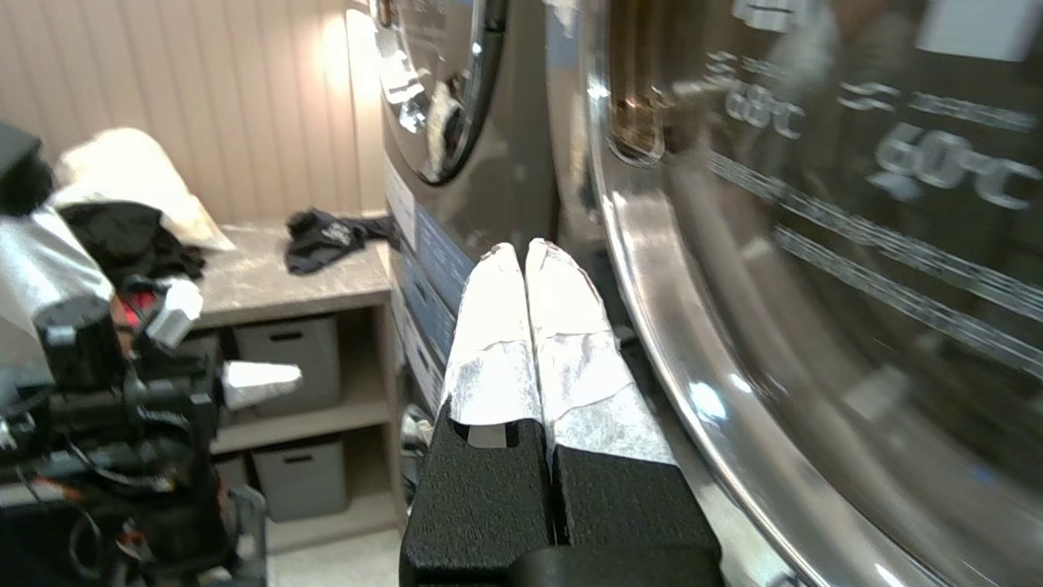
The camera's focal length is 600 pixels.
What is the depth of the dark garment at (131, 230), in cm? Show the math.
Physical size ~ 15.6 cm
Edge pixels: (128, 203), (137, 275)
Size in pixels = sqrt((137 - 128)**2 + (275 - 203)**2) = 73 px
Distance from the camera = focal length * physical size / size in pixels = 600 * 15.6 / 73 = 128.2 cm
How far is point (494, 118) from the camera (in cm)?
56.6
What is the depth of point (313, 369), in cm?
151.4
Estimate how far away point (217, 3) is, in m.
1.395
